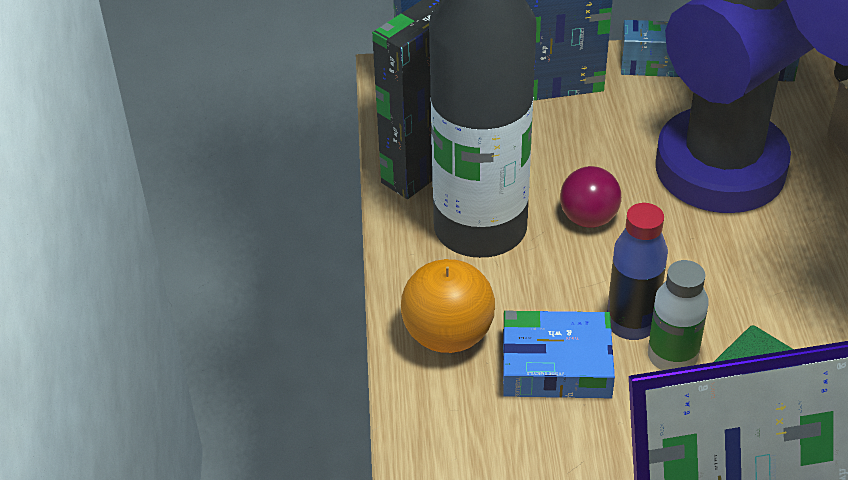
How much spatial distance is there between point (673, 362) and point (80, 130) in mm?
591

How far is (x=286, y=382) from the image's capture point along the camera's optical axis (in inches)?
81.09

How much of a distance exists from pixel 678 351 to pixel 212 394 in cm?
106.3

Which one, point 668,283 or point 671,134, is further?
point 671,134

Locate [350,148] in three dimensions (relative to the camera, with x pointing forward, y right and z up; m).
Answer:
(2.428, -0.130, 0.162)

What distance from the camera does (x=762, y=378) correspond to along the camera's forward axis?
0.925 m

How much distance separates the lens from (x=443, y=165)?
1.194 meters

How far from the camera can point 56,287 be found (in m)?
1.167

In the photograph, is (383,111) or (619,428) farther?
(383,111)

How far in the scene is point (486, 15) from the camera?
1.079 metres

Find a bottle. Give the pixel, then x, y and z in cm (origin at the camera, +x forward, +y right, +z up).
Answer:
(679,317), at (110.5, 20.6, -6.3)

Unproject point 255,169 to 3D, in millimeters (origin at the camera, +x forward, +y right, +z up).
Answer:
(2394, -295, 123)

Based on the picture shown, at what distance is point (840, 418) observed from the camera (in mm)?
944

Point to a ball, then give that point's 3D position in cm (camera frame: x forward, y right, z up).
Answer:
(590, 196), at (123.9, 15.1, 3.9)

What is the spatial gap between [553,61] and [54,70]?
0.488 m

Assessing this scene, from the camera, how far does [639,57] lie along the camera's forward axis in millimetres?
1417

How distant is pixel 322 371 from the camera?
2.073 metres

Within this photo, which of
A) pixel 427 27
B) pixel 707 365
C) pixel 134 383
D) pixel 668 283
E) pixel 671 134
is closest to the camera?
pixel 707 365

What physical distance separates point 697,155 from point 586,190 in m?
0.124
